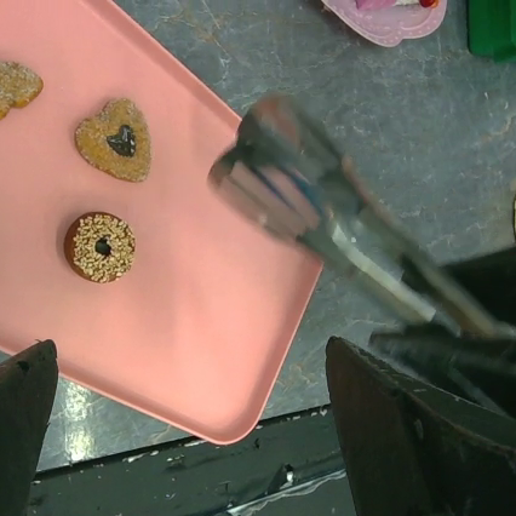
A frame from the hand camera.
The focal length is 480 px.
Is the width of the round donut cookie @ <98, 245> larger than 100 millimetres? Write 1 for yes and 0 for no. 0
From the camera's view, to reach the pink tray @ <184, 339>, which way must the round donut cookie @ <98, 245> travel horizontally? Right.
Taking the heart cookie @ <112, 138> as the starting point, is the round donut cookie @ <98, 245> up or down in the frame? Down.
To get to the round donut cookie @ <98, 245>, what vertical direction in the photo does the pink tray @ <184, 339> need to move in? Up.
